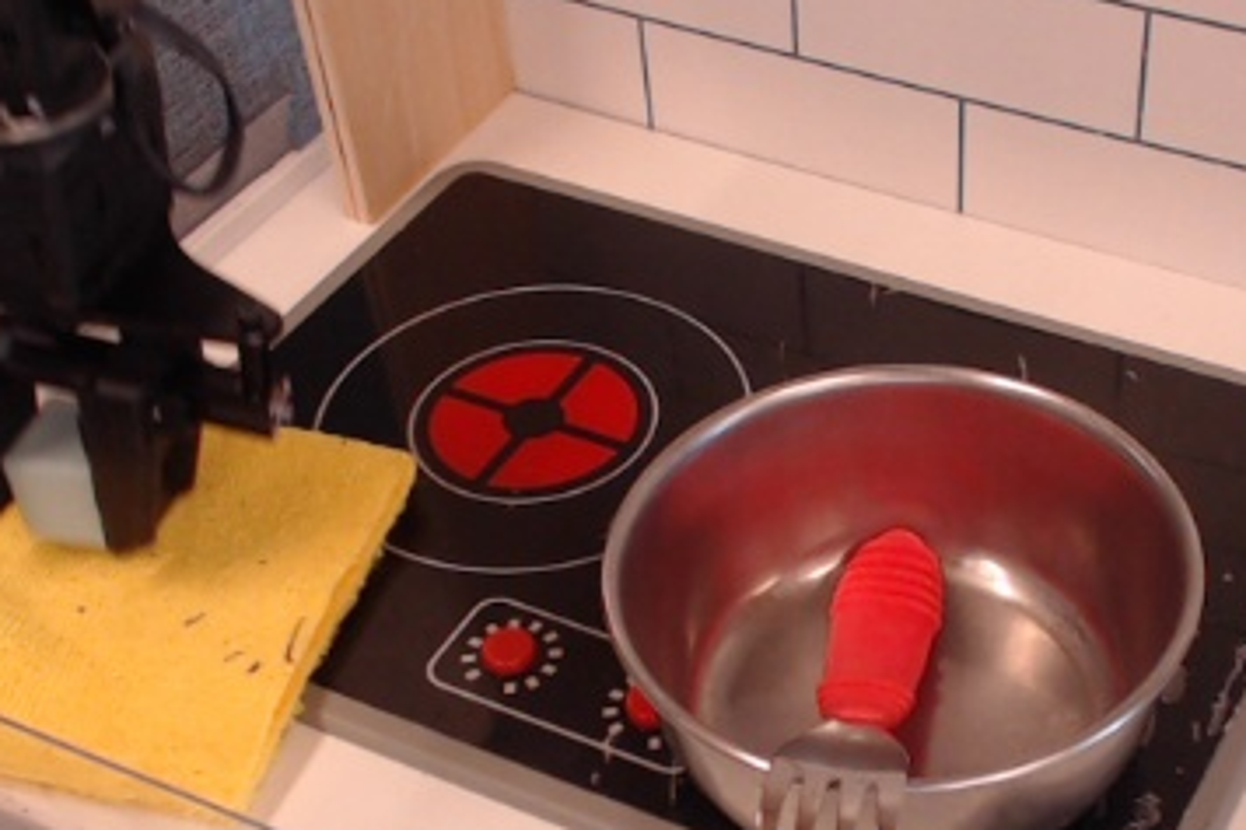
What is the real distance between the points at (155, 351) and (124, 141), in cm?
4.3
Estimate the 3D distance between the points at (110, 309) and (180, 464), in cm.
5.6
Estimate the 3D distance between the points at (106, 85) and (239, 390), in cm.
6.7
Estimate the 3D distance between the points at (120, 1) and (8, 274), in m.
0.061
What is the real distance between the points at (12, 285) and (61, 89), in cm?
4.7
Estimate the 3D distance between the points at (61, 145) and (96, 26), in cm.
2.3
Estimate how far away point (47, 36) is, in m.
0.390
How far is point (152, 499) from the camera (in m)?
0.460
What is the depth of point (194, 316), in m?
0.435
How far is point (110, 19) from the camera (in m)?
0.399
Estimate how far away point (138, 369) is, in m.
0.442
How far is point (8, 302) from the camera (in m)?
0.430
